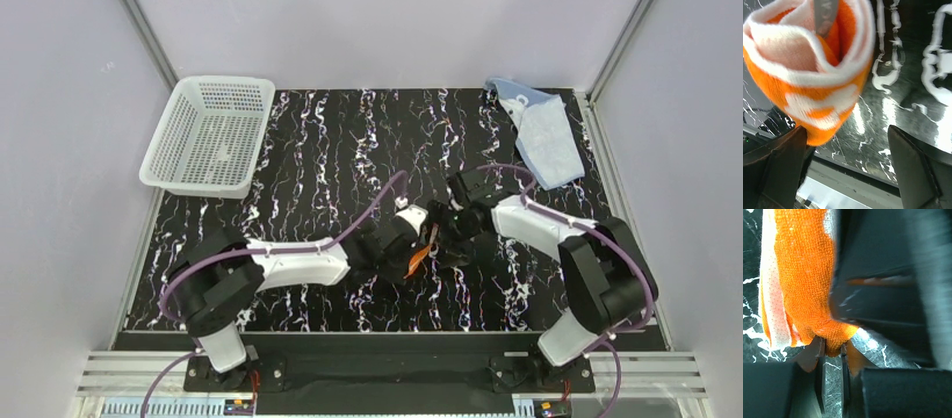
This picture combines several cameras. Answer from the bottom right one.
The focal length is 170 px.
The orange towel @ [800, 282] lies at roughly 0.107 metres from the camera.
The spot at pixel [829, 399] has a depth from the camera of 0.179 metres.
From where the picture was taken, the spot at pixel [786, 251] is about 0.100 metres away.
